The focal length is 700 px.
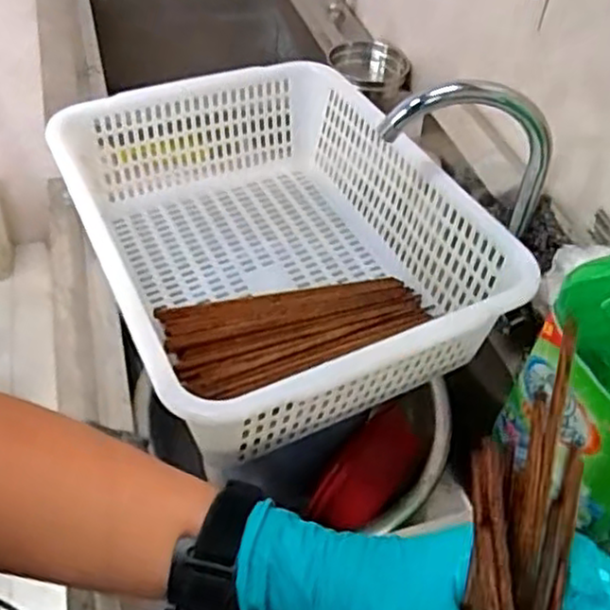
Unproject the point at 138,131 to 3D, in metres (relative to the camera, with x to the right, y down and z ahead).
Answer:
(-0.204, -0.214, 0.849)

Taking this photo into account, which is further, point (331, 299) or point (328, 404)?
point (331, 299)

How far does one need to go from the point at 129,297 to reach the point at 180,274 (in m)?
0.219

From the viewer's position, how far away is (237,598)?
1.139 feet

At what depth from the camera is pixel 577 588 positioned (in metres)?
0.324

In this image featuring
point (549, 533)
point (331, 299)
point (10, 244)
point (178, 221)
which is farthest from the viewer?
point (10, 244)

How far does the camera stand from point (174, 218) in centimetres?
89.6

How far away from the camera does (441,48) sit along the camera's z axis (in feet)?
3.787

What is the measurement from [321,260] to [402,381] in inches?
8.63

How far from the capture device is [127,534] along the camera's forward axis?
35.7 cm

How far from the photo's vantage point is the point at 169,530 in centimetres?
36.0

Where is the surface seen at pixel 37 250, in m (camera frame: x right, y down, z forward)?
(-0.702, -0.153, 1.877)

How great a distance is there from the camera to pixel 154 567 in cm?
35.7

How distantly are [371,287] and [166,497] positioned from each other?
50.1cm

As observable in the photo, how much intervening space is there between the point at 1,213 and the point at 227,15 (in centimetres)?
79.9

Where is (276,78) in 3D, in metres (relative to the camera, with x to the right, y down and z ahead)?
(-0.038, -0.298, 0.892)

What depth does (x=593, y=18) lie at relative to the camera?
717 mm

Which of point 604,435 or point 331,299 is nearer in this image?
point 604,435

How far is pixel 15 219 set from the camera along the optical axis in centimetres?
183.2

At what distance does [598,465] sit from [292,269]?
0.408m

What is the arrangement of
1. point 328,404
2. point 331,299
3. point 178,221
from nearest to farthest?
point 328,404 → point 331,299 → point 178,221

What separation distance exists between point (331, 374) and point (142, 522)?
0.801 ft

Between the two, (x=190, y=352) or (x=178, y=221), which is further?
(x=178, y=221)
